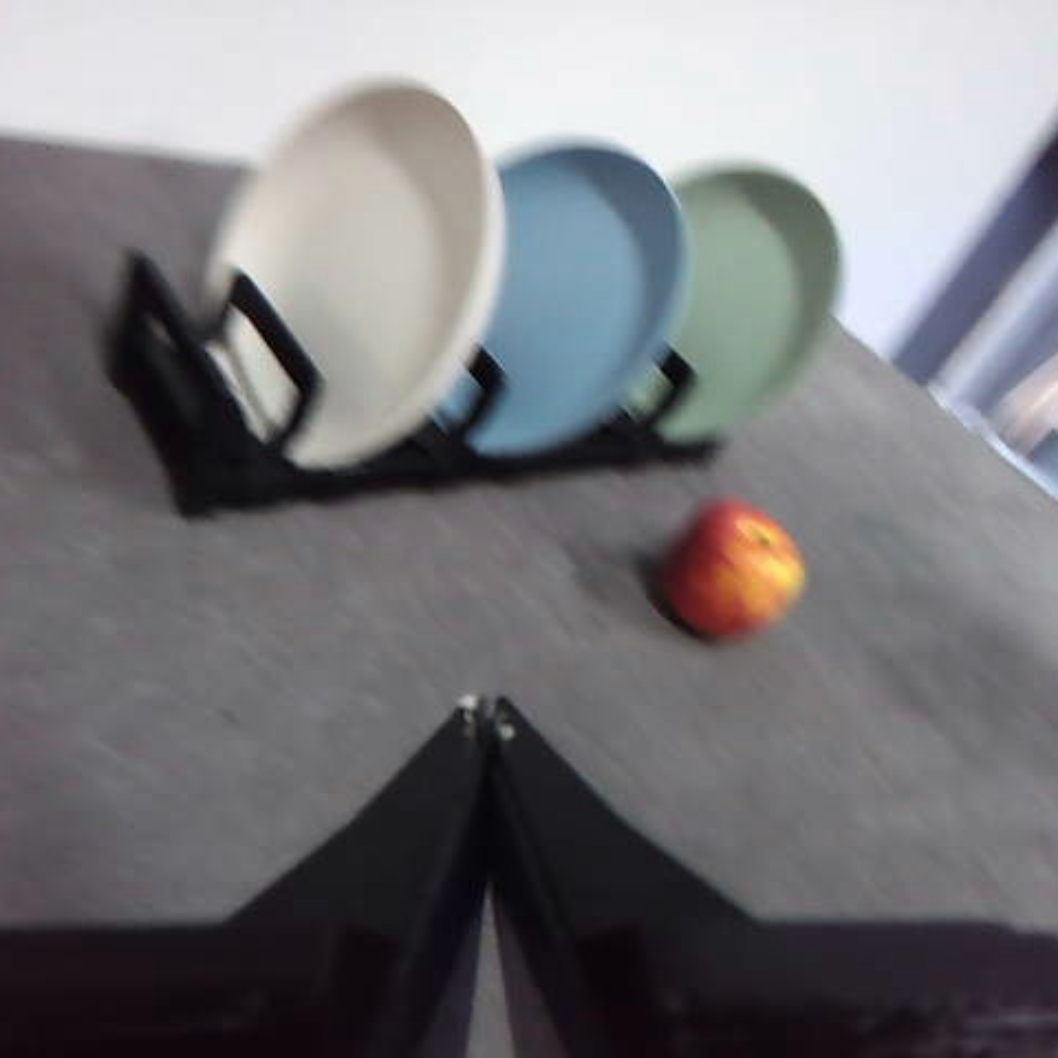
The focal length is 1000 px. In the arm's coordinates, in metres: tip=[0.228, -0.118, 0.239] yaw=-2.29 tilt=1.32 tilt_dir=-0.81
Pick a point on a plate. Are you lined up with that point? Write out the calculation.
Plate: at (369, 230)
Spot straight below the gripper: below the picture
Error right in the picture ~ -0.030 m
Error up in the picture ~ 0.434 m
Picture right, in the arm's axes = (cos(yaw), sin(yaw)) = (cos(-2.29), sin(-2.29)) = (-0.659, -0.752)
Picture up, in the arm's axes = (-sin(yaw), cos(yaw)) = (0.752, -0.659)
Move = error right * picture right + error up * picture up = -0.030 * (-0.659, -0.752) + 0.434 * (0.752, -0.659) = (0.346, -0.263) m
New position = tip + move = (0.228, -0.118) + (0.346, -0.263) = (0.574, -0.381) m
Distance to move = sqrt(0.346**2 + (-0.263)**2) = 0.435 m
Lined up (within 0.02 m)? 0.435 >= 0.02, so no
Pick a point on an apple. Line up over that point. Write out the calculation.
Apple: at (737, 571)
Spot straight below the gripper: below the picture
Error right in the picture ~ 0.205 m
Error up in the picture ~ 0.327 m
Picture right, in the arm's axes = (cos(yaw), sin(yaw)) = (cos(-2.29), sin(-2.29)) = (-0.659, -0.752)
Picture up, in the arm's axes = (-sin(yaw), cos(yaw)) = (0.752, -0.659)
Move = error right * picture right + error up * picture up = 0.205 * (-0.659, -0.752) + 0.327 * (0.752, -0.659) = (0.111, -0.370) m
New position = tip + move = (0.228, -0.118) + (0.111, -0.370) = (0.339, -0.488) m
Distance to move = sqrt(0.111**2 + (-0.370)**2) = 0.386 m
Lined up before moving (within 0.02 m)? 0.386 >= 0.02, so no
